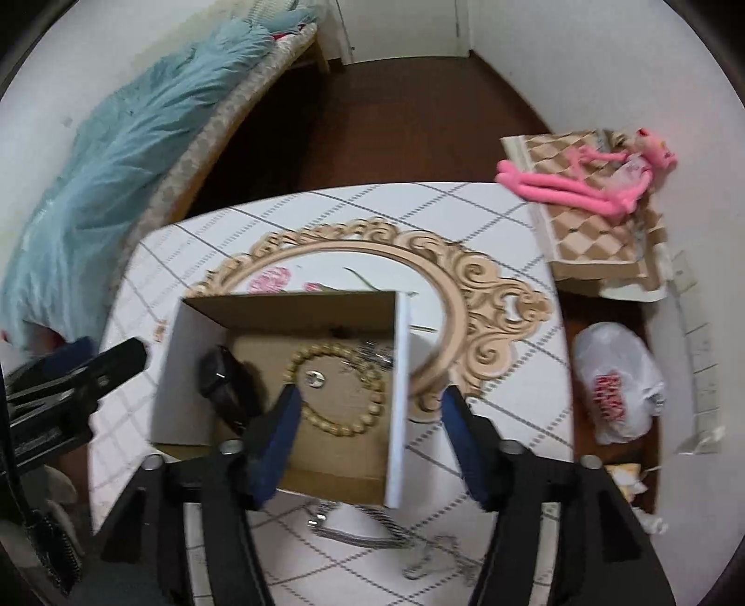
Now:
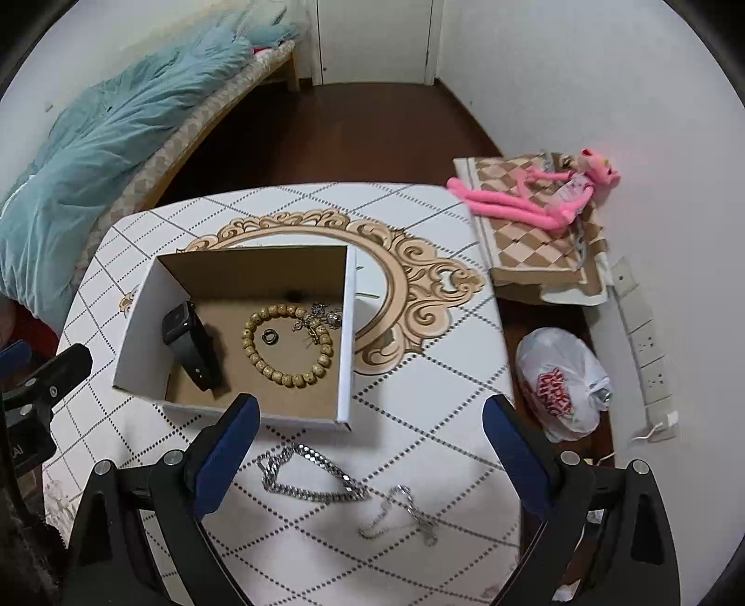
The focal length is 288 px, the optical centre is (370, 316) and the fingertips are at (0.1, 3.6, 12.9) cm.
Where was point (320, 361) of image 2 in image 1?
[370, 410]
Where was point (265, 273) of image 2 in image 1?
[305, 314]
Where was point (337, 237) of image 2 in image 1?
[385, 255]
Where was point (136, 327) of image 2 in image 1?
[169, 375]
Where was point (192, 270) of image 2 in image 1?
[226, 309]
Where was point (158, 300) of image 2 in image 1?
[191, 343]
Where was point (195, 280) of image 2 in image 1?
[231, 317]
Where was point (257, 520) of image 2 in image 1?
[305, 558]
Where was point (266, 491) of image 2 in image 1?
[314, 534]
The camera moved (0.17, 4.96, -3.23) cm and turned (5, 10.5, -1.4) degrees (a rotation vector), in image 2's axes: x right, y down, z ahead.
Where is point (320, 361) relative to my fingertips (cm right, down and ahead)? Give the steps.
Match in image 1: (370, 410)
Lens distortion: small
Corrected for the turn = (370, 410) rotated by (-5, -10.5, 1.4) degrees = (313, 440)
Shift in y = 440 - 361 = 79 px
Pixels from centre = 440 - 316 = 124 px
Depth = (focal length × move down - pixels from centre × move ahead) / shift = (288 × 4.96 - 124 × (-3.23)) / 79 = (1428.48 - (-400.52)) / 79 = 1829 / 79 = 23.2 cm
Right of the camera = (x - centre x) × depth / focal length = (320 - 370) × 23.2 / 288 = -4.0 cm
Down from the camera = (y - centre y) × depth / focal length = (361 - 316) × 23.2 / 288 = 3.6 cm
Offset = (right, down, depth) - fingertips = (-4.0, 3.6, 23.2) - (0.1, 3.6, 12.9) = (-4.1, 0.0, 10.3) cm
Between the fingers? no
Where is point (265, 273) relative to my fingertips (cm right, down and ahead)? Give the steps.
Match in image 1: (305, 314)
Lens distortion: small
Corrected for the turn = (305, 314) rotated by (-5, -10.5, 1.4) degrees = (246, 338)
Shift in y = 338 - 273 = 65 px
Pixels from centre = 338 - 316 = 22 px
Depth = (focal length × move down - pixels from centre × move ahead) / shift = (288 × 4.96 - 22 × (-3.23)) / 65 = (1428.48 - (-71.06)) / 65 = 1499.54 / 65 = 23.1 cm
Right of the camera ≈ -9.0 cm
Down from the camera ≈ -3.7 cm
Offset = (right, down, depth) - fingertips = (-9.0, -3.7, 23.1) - (0.1, 3.6, 12.9) = (-9.1, -7.3, 10.2) cm
Between the fingers? no
